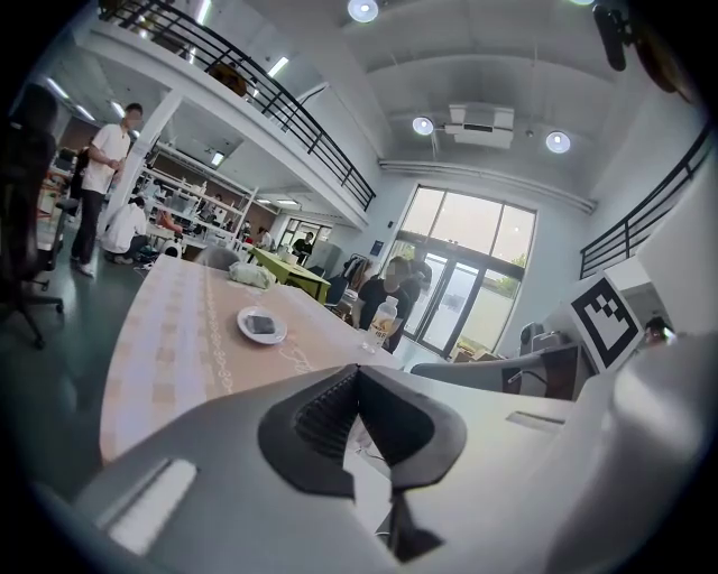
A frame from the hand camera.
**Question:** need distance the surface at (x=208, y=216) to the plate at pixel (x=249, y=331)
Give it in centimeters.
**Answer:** approx 324.7 centimeters

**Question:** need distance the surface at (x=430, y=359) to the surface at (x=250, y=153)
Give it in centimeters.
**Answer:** approx 569.2 centimeters

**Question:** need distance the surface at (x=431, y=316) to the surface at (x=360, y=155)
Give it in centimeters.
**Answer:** approx 475.4 centimeters

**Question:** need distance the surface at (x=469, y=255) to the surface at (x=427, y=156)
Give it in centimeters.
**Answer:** approx 303.7 centimeters

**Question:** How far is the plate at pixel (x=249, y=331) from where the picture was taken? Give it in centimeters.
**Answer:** Its depth is about 31.9 centimeters.

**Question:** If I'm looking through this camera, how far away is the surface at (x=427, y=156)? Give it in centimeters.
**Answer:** It's about 395.3 centimeters away.

